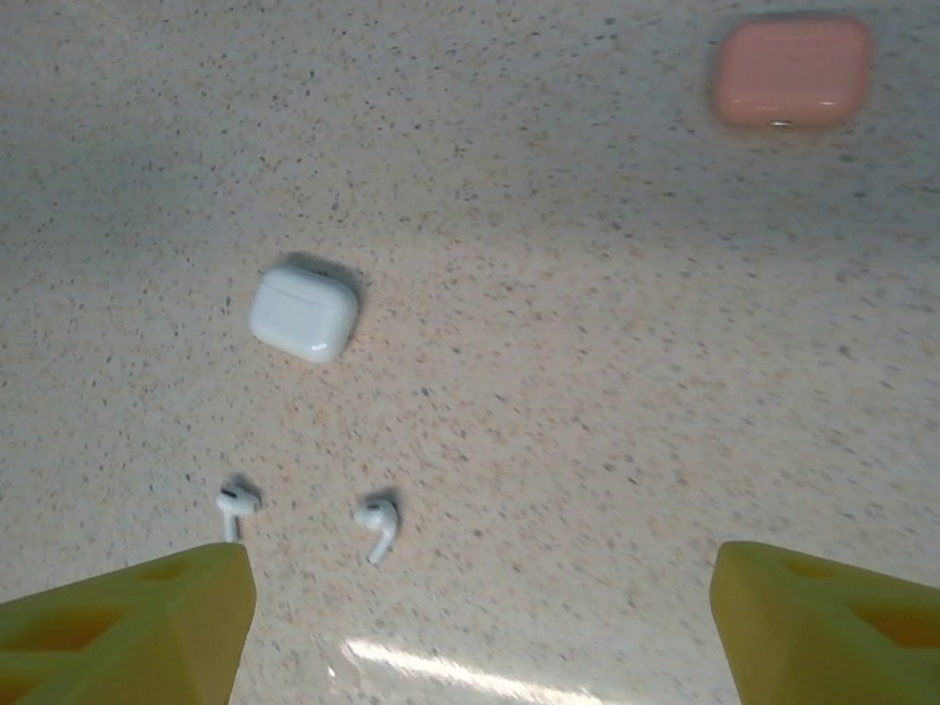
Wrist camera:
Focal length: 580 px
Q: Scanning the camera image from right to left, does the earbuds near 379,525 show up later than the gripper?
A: Yes
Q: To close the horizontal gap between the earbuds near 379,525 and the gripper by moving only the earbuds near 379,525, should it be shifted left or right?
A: Right
